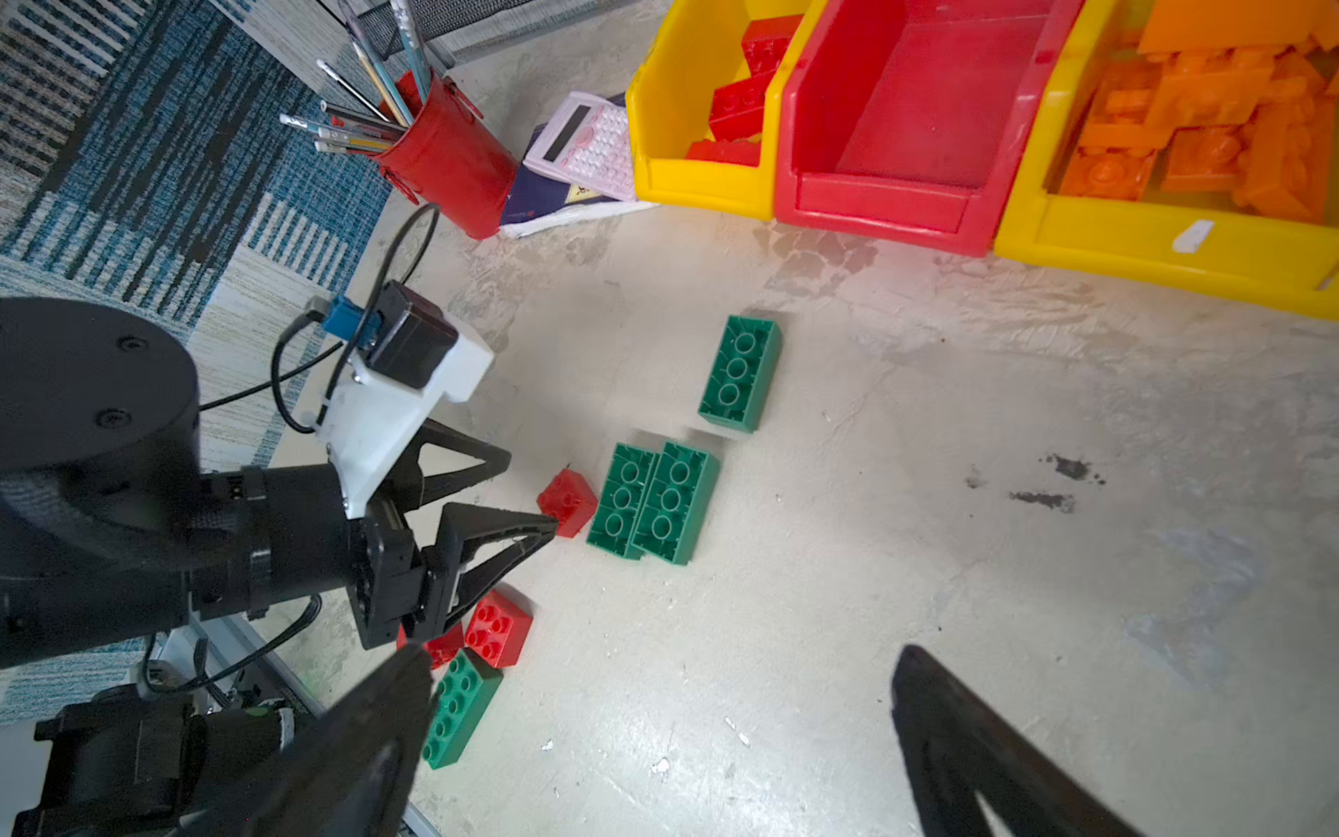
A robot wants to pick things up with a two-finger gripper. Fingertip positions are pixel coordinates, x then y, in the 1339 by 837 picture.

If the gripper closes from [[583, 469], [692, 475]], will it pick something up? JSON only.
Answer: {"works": false, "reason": "finger_hits_object"}

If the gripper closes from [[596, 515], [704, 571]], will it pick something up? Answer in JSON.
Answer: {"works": true}

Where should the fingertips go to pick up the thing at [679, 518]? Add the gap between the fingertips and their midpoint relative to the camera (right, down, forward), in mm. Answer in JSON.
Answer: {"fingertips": [[656, 575], [688, 433]], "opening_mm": 86, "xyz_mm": [7, 54, 299]}

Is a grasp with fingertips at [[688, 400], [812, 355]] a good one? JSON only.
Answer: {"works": true}

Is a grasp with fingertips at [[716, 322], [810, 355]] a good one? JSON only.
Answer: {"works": true}

